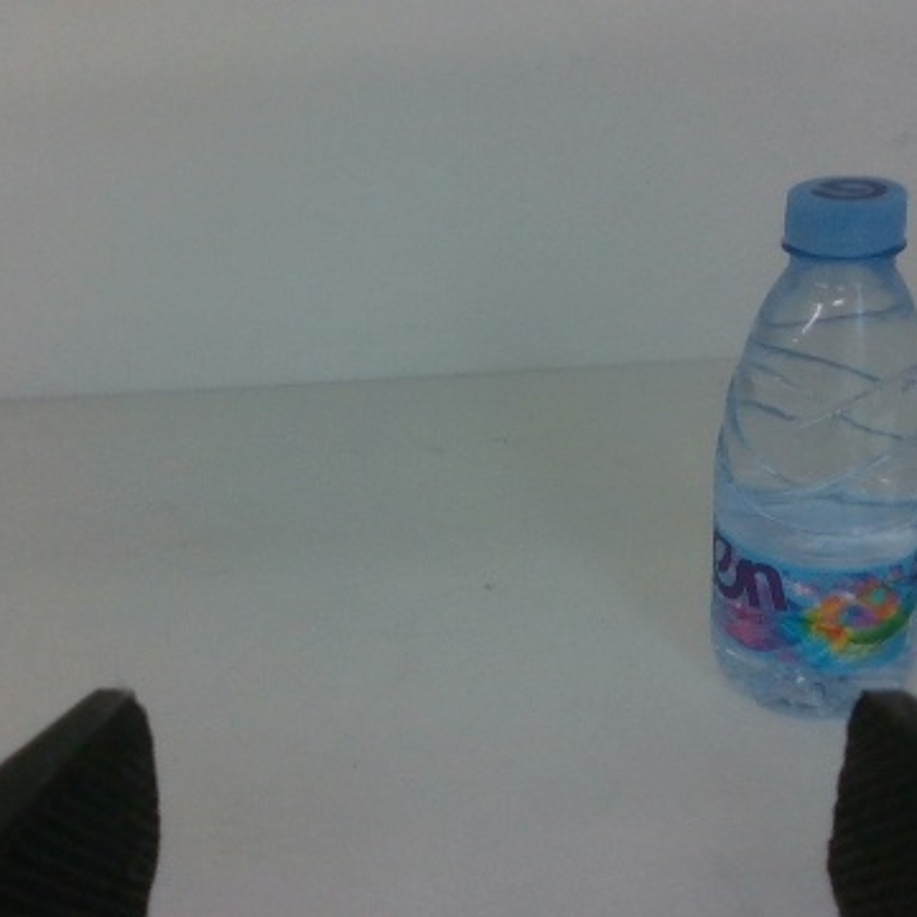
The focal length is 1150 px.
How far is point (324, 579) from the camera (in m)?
0.478
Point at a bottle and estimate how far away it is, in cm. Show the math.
Position in the image: (831, 441)
Endpoints: (815, 714), (840, 178)
Size in pixels = √((840 − 815)² + (714 − 178)²) = 537 px
True size ≈ 16.8 cm
Depth = focal length × true size / size in pixels = 1150 × 16.8 / 537 = 36.0 cm
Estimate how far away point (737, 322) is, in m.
0.633
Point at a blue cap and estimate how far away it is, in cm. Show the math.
Position in the image: (849, 207)
Endpoints: (785, 216), (905, 216)
Size in pixels = 905 − 785 = 120 px
True size ≈ 3.2 cm
Depth = focal length × true size / size in pixels = 1150 × 3.2 / 120 = 30.7 cm
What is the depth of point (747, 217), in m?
0.603
